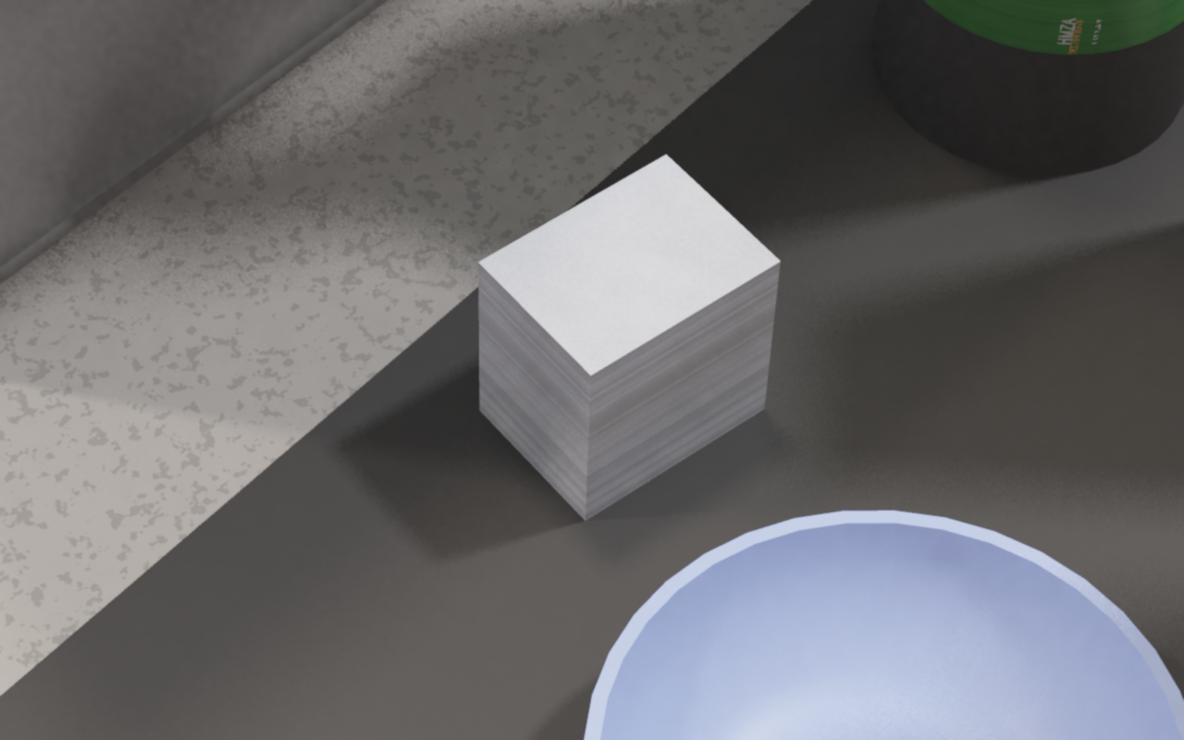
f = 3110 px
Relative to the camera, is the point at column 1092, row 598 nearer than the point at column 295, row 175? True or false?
True

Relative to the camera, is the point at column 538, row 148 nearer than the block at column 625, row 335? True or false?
False

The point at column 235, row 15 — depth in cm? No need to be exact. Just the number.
66

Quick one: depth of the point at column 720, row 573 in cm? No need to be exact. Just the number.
61

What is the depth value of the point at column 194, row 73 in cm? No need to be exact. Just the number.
68

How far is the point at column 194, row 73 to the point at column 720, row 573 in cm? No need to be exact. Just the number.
16

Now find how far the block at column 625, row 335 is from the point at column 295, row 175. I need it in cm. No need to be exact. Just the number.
12

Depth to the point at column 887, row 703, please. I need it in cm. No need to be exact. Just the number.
63

